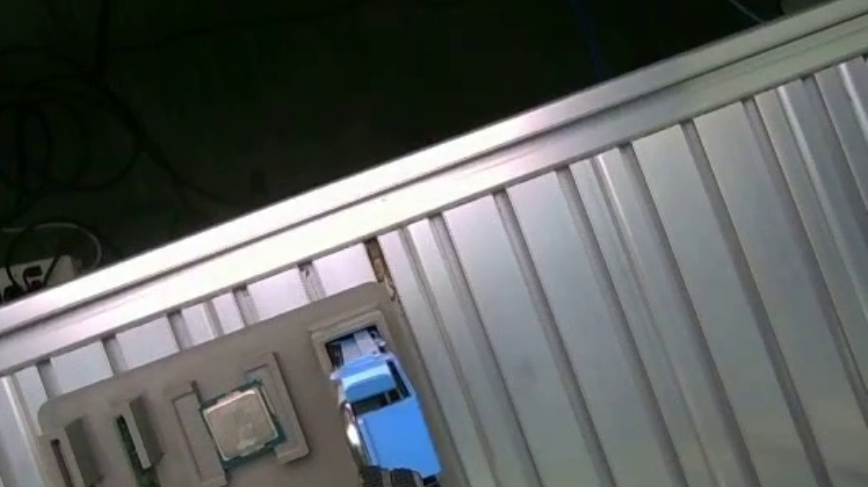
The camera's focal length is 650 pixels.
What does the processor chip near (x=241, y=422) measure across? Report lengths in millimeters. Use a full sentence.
The processor chip near (x=241, y=422) measures 34 mm across.
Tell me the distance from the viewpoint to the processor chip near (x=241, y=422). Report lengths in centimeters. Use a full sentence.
The processor chip near (x=241, y=422) has a depth from the camera of 34.9 cm.
